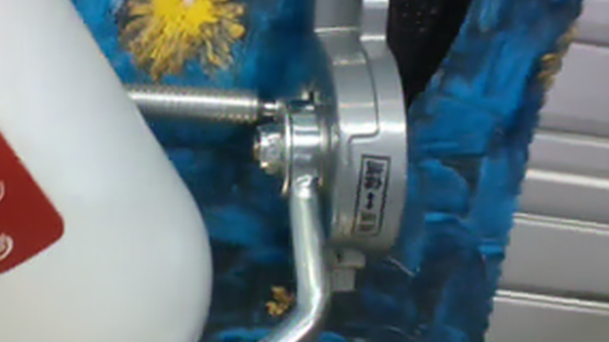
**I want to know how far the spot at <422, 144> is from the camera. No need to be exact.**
0.40 meters

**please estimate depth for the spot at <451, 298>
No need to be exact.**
0.43 meters

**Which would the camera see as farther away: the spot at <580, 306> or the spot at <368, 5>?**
the spot at <580, 306>

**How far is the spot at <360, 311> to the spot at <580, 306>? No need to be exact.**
0.10 meters

